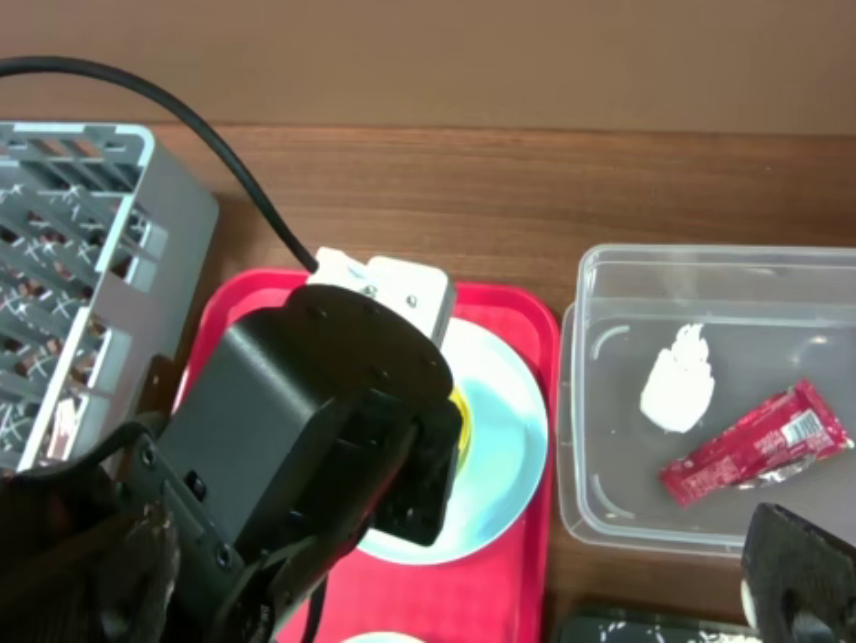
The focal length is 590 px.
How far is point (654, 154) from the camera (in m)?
0.546
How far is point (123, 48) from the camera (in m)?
0.530
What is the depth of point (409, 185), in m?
0.558
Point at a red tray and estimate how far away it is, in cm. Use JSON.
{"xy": [468, 600], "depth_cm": 40.8}
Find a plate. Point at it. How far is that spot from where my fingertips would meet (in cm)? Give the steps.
Where the fingertips would meet: at (458, 529), depth ≈ 9.5 cm
Plate: at (499, 475), depth ≈ 43.5 cm
Ahead = object depth - fingertip depth = 43.5 - 9.5 = 34.0 cm
Right of the fingertips ≈ 2.9 cm
Down from the fingertips ≈ 8.5 cm
Total distance = √(ahead² + right² + down²) = √(34.0² + 2.9² + 8.5²) = 35.2 cm
